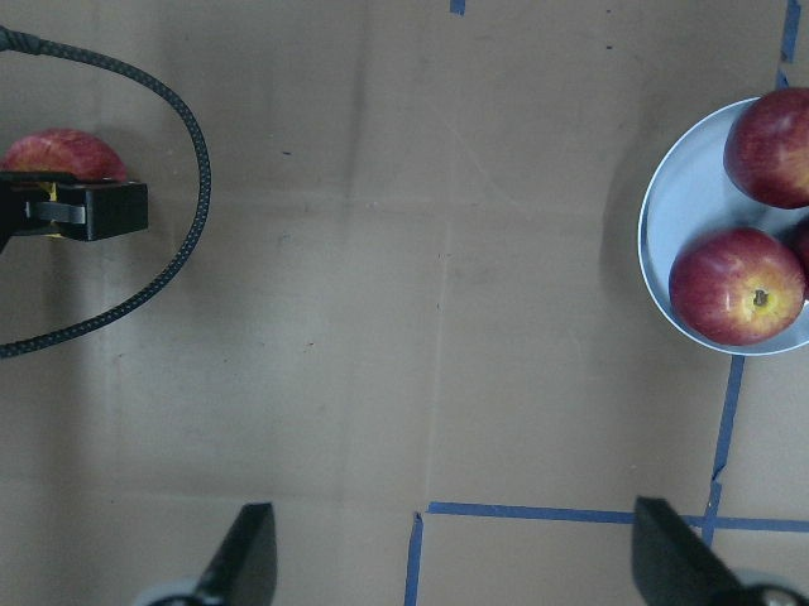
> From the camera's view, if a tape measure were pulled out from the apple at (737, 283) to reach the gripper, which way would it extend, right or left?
Left.
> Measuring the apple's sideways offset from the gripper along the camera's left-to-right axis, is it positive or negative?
Positive.
